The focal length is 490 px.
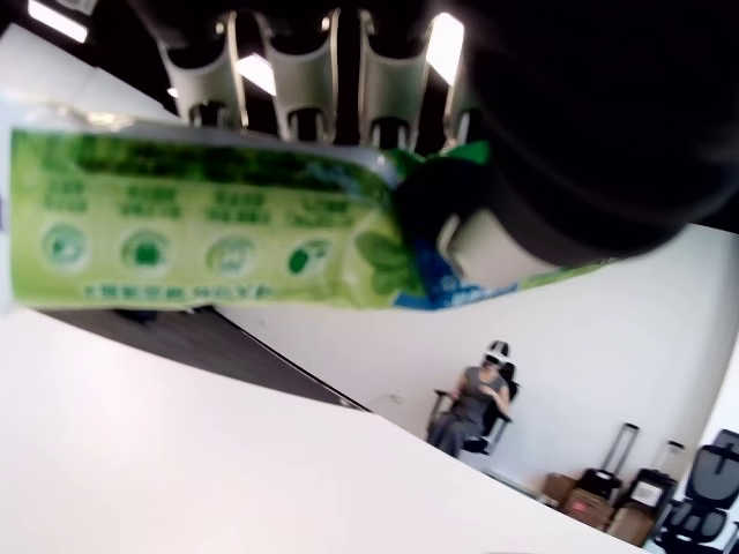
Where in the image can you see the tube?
(219, 225)

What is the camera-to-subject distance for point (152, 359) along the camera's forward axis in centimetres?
59.4
